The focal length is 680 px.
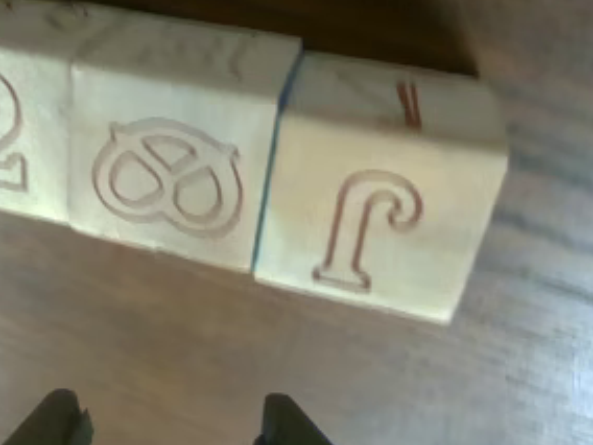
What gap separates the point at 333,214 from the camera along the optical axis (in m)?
0.10

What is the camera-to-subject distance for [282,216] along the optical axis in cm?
10.1

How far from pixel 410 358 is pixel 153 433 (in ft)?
0.23

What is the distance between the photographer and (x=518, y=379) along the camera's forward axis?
151mm

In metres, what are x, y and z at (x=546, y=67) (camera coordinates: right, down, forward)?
(0.040, -0.026, 0.119)

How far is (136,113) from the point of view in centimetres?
9.6

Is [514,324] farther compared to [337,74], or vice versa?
[514,324]

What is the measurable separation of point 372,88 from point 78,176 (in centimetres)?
4.7

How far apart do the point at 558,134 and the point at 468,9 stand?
0.088ft

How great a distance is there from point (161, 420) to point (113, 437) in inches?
0.66

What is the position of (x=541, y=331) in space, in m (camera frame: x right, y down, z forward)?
(0.046, 0.021, 0.144)

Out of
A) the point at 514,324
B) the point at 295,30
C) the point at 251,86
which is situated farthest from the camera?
the point at 514,324

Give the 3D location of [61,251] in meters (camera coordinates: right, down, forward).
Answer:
(-0.054, 0.007, 0.149)

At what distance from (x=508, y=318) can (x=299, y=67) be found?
0.226 feet

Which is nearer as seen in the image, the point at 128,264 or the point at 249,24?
the point at 249,24

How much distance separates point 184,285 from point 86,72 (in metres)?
0.07

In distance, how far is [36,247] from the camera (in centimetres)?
15.0

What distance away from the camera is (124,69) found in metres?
0.09

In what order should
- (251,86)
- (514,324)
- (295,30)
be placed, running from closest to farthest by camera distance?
1. (251,86)
2. (295,30)
3. (514,324)

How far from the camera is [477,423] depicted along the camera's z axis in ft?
0.52

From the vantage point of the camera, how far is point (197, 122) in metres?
0.10

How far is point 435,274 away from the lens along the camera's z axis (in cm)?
10.4

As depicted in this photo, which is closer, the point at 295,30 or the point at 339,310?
the point at 295,30
